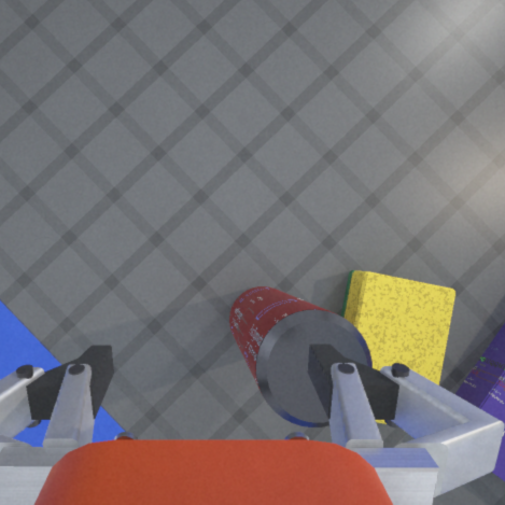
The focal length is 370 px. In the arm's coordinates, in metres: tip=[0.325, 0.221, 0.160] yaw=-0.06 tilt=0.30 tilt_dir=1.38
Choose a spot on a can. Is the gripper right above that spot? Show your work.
Can: at (284, 349)
Spot straight below the gripper: (200, 298)
Gap right in the image ~ 0.034 m
Gap up in the image ~ -0.007 m
Image right, in the arm's axes = (cos(yaw), sin(yaw)) = (cos(-0.06), sin(-0.06)) = (0.998, -0.060)
Image up, in the arm's axes = (-sin(yaw), cos(yaw)) = (0.060, 0.998)
Move = gap right * image right + gap up * image up = 0.034 * (0.998, -0.060) + (-0.007) * (0.060, 0.998) = (0.034, -0.009) m
New position = tip + move = (0.325, 0.221) + (0.034, -0.009) = (0.359, 0.212) m
Length of the move = sqrt(0.034**2 + (-0.009)**2) = 0.035 m
Lined up (within 0.02 m)? 0.035 >= 0.02, so no
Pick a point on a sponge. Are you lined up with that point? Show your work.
Sponge: at (401, 321)
Spot straight below the gripper: (200, 298)
Gap right in the image ~ 0.146 m
Gap up in the image ~ -0.014 m
Image right, in the arm's axes = (cos(yaw), sin(yaw)) = (cos(-0.06), sin(-0.06)) = (0.998, -0.060)
Image up, in the arm's axes = (-sin(yaw), cos(yaw)) = (0.060, 0.998)
Move = gap right * image right + gap up * image up = 0.146 * (0.998, -0.060) + (-0.014) * (0.060, 0.998) = (0.145, -0.023) m
New position = tip + move = (0.325, 0.221) + (0.145, -0.023) = (0.470, 0.198) m
Length of the move = sqrt(0.145**2 + (-0.023)**2) = 0.147 m
Lined up (within 0.02 m)? 0.147 >= 0.02, so no
